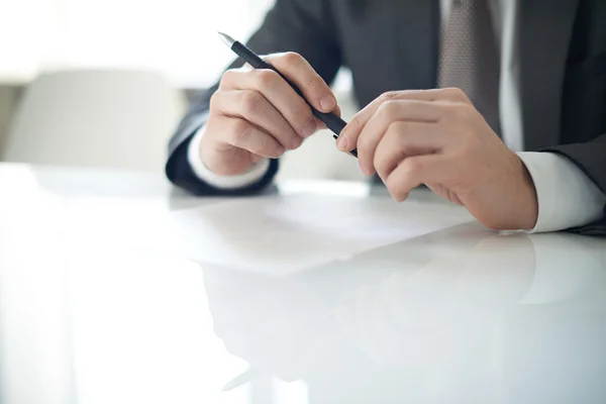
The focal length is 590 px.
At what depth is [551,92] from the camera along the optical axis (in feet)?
2.28

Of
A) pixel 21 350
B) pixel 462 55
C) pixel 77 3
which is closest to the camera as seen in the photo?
pixel 21 350

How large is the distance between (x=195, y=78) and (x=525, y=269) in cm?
144

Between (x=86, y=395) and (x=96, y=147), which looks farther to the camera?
(x=96, y=147)

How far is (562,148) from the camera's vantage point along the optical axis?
0.49 meters

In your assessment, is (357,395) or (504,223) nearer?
(357,395)

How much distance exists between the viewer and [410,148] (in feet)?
1.47

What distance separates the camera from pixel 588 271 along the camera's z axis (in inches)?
14.6

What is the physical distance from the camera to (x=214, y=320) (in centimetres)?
28

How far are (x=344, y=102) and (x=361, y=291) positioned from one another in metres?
0.73

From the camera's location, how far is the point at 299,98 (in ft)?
1.70

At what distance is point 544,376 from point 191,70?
1592mm

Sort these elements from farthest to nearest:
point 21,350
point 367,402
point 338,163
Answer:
point 338,163
point 21,350
point 367,402

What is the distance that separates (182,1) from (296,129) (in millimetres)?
1308

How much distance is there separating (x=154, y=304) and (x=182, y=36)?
60.1 inches

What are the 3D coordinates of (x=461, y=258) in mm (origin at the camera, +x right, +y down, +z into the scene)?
(108, 38, 401)

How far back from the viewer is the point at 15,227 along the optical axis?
491 mm

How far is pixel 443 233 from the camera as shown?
476mm

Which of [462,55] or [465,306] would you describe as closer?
[465,306]

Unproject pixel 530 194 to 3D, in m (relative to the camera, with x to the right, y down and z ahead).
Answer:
(0.18, -0.01, 0.47)

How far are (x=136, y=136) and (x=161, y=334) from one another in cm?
131

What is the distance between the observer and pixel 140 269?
0.37m

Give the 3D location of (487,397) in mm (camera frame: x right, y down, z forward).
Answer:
(66, 70, 210)
